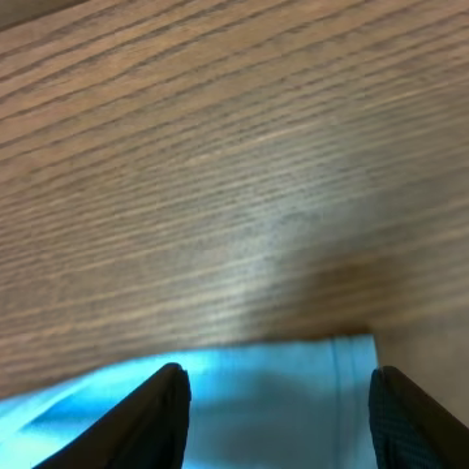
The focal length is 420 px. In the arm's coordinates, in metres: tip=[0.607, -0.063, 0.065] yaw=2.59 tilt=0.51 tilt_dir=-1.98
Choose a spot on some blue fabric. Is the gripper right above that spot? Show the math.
Blue fabric: at (279, 392)
Spot straight below the gripper: (292, 335)
Offset right in the picture: about -0.004 m
Offset up in the picture: about -0.021 m
Picture right, in the arm's axes = (cos(yaw), sin(yaw)) = (cos(2.59), sin(2.59)) = (-0.852, 0.524)
Picture up, in the arm's axes = (-sin(yaw), cos(yaw)) = (-0.524, -0.852)
Move = offset right * picture right + offset up * picture up = -0.004 * (-0.852, 0.524) + (-0.021) * (-0.524, -0.852) = (0.014, 0.016) m
Target = tip + move = (0.607, -0.063) + (0.014, 0.016) = (0.621, -0.047) m
Length of the move = sqrt(0.014^2 + 0.016^2) = 0.021 m
Lined up (within 0.02 m)? 0.021 >= 0.02, so no
